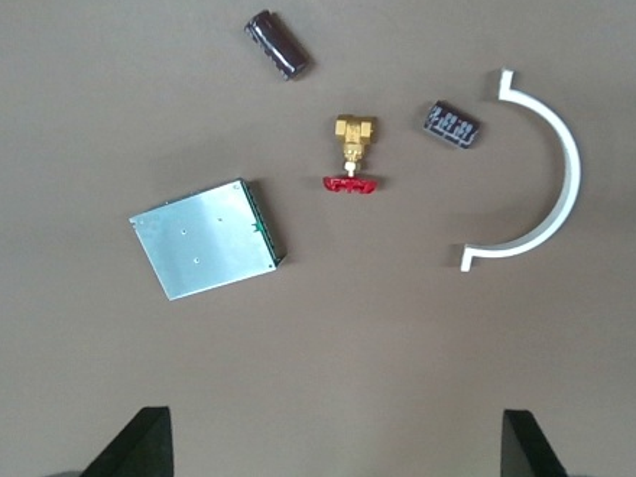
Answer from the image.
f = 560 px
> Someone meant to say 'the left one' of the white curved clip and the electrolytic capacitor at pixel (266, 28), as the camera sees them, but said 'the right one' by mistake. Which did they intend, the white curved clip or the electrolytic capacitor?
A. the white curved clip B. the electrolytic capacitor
B.
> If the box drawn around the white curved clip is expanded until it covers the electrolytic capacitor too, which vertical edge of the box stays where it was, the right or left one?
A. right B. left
A.
